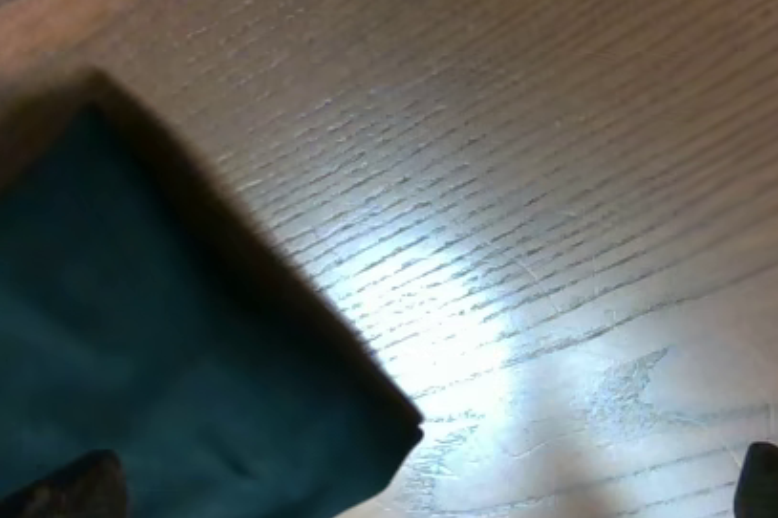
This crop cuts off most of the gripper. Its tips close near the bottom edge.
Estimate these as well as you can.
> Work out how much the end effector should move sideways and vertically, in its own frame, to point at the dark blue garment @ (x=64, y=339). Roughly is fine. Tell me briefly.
You'd move 13cm left and 4cm down.
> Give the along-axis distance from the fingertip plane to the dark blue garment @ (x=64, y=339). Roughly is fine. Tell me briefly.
The dark blue garment @ (x=64, y=339) is 11cm ahead.
